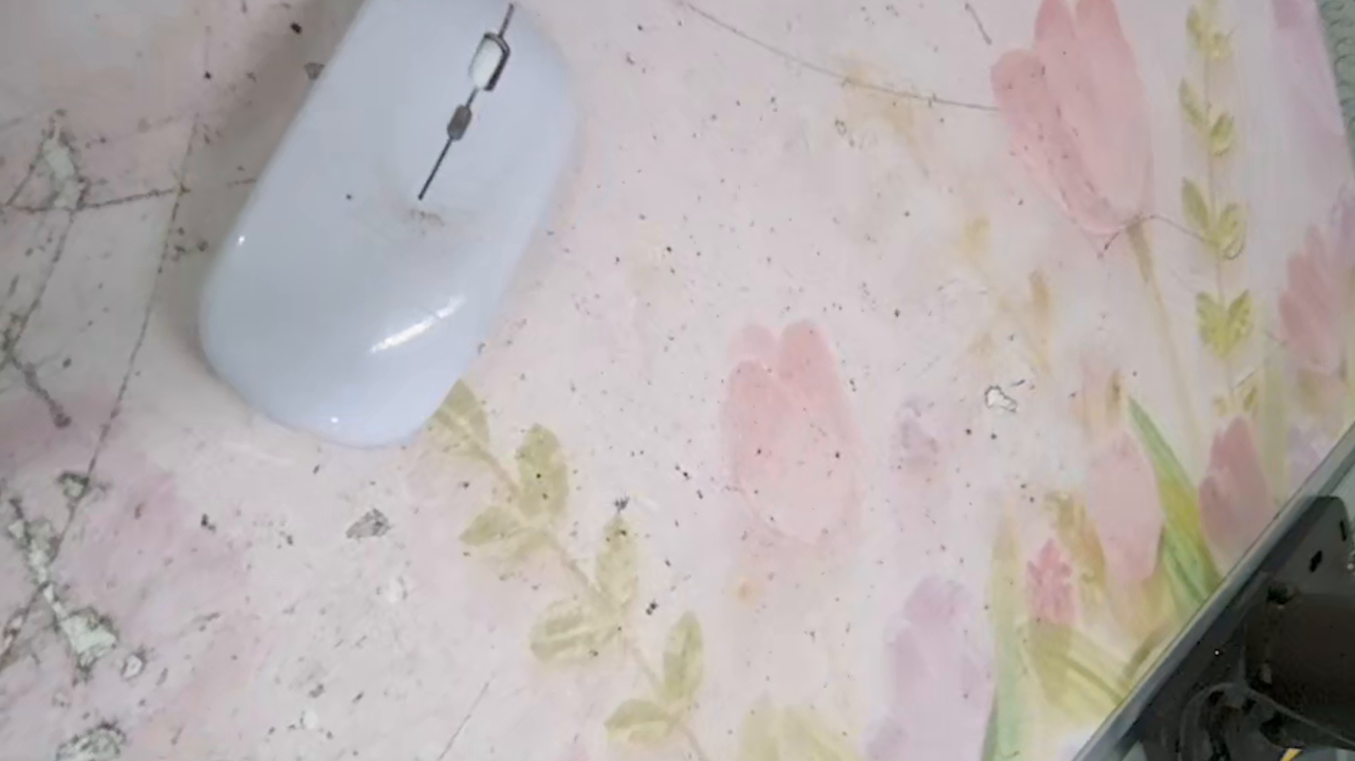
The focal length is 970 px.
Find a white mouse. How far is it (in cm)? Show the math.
Location: (362, 269)
Endpoints: (277, 419), (518, 6)
Size in the image = √((518 - 277)² + (419 - 6)²) = 478 px
Real size ≈ 10.8 cm
Depth = focal length × real size / size in the image = 970 × 10.8 / 478 = 21.9 cm
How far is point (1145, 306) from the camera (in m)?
0.424
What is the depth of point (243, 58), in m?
0.217
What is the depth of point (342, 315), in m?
0.205
